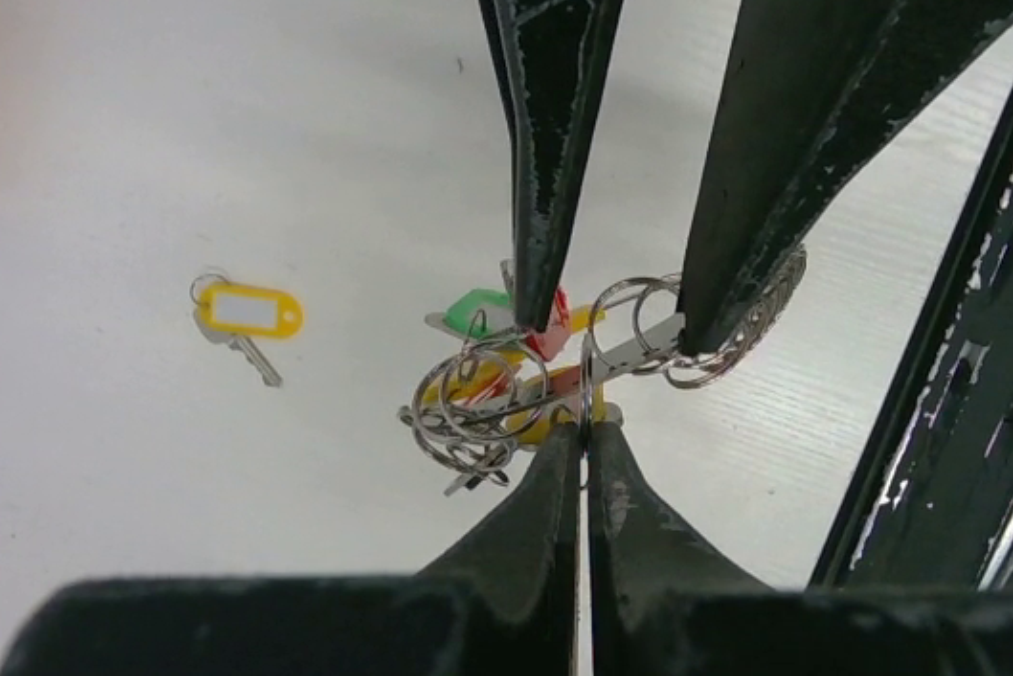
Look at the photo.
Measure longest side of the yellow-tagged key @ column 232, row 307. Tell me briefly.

About 48 mm, I think.

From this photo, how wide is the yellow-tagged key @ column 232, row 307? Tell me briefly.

My estimate is 22 mm.

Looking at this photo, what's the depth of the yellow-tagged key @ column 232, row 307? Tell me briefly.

I'd estimate 348 mm.

